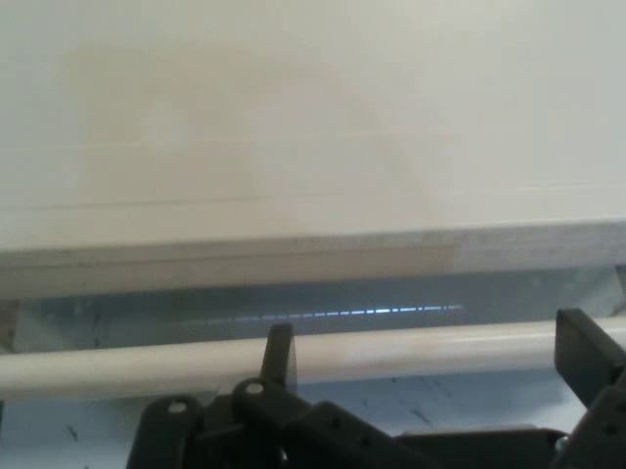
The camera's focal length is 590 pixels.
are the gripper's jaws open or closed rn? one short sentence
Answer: The jaws are open, with a wide gap between them.
Along the viewing direction, how far away is the bar at pixel x=147, y=364?
Answer: Approx. 0.246 metres.
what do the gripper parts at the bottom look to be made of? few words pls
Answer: Black plastic, by the look
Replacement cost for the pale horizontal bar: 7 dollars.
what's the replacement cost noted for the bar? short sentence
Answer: The bar costs 7 dollars to replace.
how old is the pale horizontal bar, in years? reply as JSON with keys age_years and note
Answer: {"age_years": null, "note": "can't tell the bar's age from a photo"}
